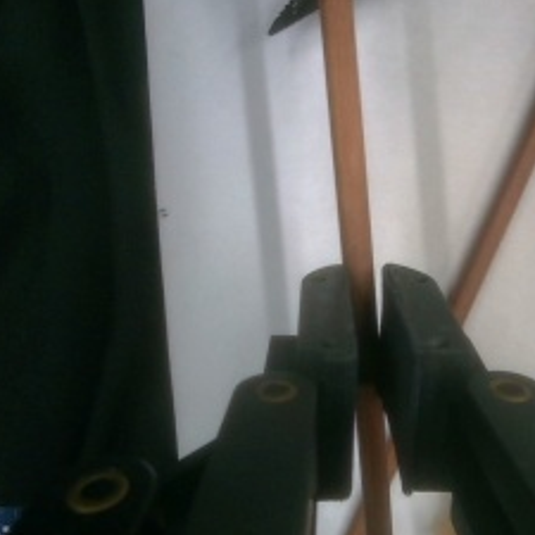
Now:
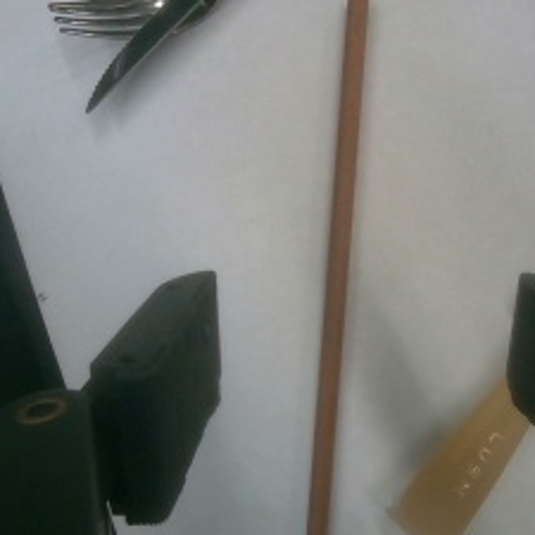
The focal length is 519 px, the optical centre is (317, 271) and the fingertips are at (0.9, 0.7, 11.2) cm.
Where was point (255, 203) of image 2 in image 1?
[404, 196]
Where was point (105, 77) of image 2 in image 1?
[300, 0]
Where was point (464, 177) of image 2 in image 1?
out of view
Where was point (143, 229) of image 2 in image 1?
[286, 180]
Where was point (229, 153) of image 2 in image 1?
[396, 133]
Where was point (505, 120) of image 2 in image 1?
out of view
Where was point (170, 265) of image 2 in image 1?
[301, 227]
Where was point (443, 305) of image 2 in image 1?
out of view
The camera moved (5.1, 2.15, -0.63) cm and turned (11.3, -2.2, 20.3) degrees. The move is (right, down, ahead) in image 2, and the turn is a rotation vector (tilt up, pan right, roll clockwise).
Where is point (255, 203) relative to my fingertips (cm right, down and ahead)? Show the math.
In image 1: (404, 196)
Lens distortion: small
With the camera's turn undone = (404, 196) rotated by (-11.3, 2.2, -20.3) degrees = (409, 268)
Shift in x = 409 − 255 = 154 px
Pixels from centre = 409 − 317 = 92 px
Depth = (focal length × move right − pixels from centre × move ahead) ÷ shift = (519 × 5.1 − 92 × (-0.63)) ÷ 154 = (2646.9 − (-57.96)) ÷ 154 = 2704.86 ÷ 154 = 17.6 cm
Right of the camera = (x − centre x) × depth ÷ focal length = (255 − 317) × 17.6 ÷ 519 = -2.1 cm
Down from the camera = (y − centre y) × depth ÷ focal length = (203 − 271) × 17.6 ÷ 519 = -2.3 cm
Offset = (right, down, depth) − fingertips = (-2.1, -2.3, 17.6) − (0.9, 0.7, 11.2) = (-3.0, -3.0, 6.4) cm
If I closed now, would that point be between the fingertips? no
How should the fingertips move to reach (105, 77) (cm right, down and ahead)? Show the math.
In image 1: (300, 0)
Lens distortion: small
With the camera's turn undone = (300, 0) rotated by (-11.3, 2.2, -20.3) degrees = (251, 135)
Shift in x = 251 − 105 = 146 px
Pixels from centre = 251 − 317 = -66 px
Depth = (focal length × move right − pixels from centre × move ahead) ÷ shift = (519 × 5.1 − (-66) × (-0.63)) ÷ 146 = (2646.9 − 41.58) ÷ 146 = 2605.32 ÷ 146 = 17.8 cm
Right of the camera = (x − centre x) × depth ÷ focal length = (105 − 317) × 17.8 ÷ 519 = -7.3 cm
Down from the camera = (y − centre y) × depth ÷ focal length = (77 − 271) × 17.8 ÷ 519 = -6.7 cm
Offset = (right, down, depth) − fingertips = (-7.3, -6.7, 17.8) − (0.9, 0.7, 11.2) = (-8.2, -7.4, 6.6) cm
If I closed now, would that point be between the fingertips? no
